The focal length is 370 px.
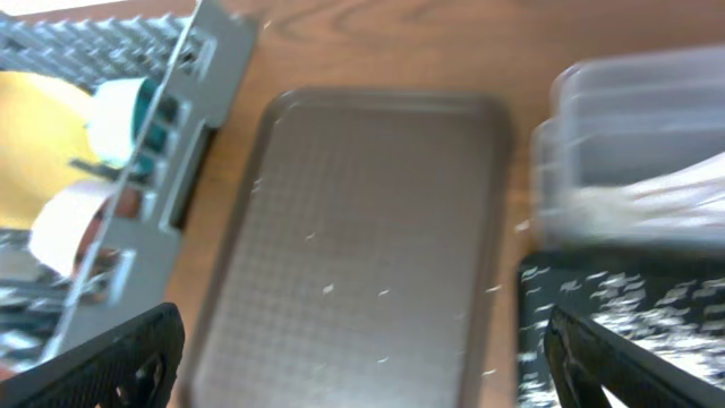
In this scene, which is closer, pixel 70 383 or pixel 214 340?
pixel 70 383

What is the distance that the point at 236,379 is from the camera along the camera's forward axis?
385 millimetres

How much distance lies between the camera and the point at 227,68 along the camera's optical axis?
1.636ft

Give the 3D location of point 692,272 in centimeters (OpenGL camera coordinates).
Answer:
(26.8, -5.6, -29.2)

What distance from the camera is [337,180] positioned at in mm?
422

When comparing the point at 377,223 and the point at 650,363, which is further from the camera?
the point at 377,223

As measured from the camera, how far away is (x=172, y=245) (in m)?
0.45

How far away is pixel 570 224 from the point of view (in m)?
0.33

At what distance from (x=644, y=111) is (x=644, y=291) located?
6.07 inches

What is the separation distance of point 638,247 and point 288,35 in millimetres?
483

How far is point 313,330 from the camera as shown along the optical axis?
37.6 cm

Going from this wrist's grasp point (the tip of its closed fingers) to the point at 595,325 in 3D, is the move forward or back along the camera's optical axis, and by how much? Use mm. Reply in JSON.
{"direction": "back", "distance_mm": 18}

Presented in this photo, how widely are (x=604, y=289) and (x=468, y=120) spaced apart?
205mm

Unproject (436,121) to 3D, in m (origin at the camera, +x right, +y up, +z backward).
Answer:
(0.086, 0.089, -0.408)

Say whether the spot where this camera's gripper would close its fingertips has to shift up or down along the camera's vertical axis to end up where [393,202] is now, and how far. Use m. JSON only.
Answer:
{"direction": "up", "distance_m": 0.035}

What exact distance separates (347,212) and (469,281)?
14.6cm

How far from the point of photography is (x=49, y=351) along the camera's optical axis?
0.35 meters

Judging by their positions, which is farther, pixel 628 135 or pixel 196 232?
pixel 196 232

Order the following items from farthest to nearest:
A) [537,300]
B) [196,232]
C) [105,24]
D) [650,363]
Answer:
1. [105,24]
2. [196,232]
3. [537,300]
4. [650,363]

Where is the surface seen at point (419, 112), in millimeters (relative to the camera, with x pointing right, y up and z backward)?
(69, 101, -417)

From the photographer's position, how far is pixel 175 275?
0.45 metres

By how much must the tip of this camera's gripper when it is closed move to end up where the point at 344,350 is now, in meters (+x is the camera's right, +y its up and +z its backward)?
(-0.014, -0.111, -0.265)

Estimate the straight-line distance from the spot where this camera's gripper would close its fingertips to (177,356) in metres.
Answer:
0.05

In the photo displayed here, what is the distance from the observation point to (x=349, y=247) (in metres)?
0.39

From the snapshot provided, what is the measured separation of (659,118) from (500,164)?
13.9cm

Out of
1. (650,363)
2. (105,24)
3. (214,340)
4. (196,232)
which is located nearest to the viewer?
(650,363)
